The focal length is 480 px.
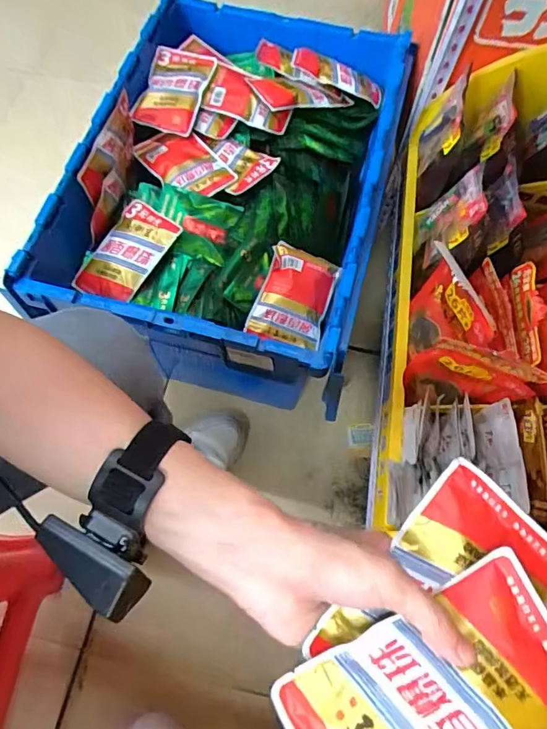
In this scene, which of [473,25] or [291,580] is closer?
[291,580]

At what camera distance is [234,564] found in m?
0.264

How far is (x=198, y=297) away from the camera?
63.7 centimetres

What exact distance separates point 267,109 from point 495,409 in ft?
1.846

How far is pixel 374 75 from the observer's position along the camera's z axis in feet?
2.567

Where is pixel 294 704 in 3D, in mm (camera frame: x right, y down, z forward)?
(11, 178, 250)

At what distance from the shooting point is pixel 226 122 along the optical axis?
2.477 feet

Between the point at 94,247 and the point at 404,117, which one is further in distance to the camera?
the point at 404,117

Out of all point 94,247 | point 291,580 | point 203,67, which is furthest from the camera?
point 203,67

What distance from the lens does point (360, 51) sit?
746 millimetres

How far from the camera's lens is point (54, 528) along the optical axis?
28.7cm

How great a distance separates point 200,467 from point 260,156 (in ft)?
1.927

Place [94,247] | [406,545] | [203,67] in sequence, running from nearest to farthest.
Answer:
[406,545]
[94,247]
[203,67]

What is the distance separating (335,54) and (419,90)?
0.151 m

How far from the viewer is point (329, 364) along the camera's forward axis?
0.550 m

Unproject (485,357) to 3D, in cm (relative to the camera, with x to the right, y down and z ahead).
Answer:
(21.8, -0.7, 48.9)

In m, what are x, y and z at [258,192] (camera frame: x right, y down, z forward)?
(-0.022, -0.255, 0.705)

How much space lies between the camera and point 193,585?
785 mm

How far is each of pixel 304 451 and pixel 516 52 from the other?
69.3cm

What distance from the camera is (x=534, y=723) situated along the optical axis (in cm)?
25.0

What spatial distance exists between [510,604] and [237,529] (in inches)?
6.36

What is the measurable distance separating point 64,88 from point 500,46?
0.996m
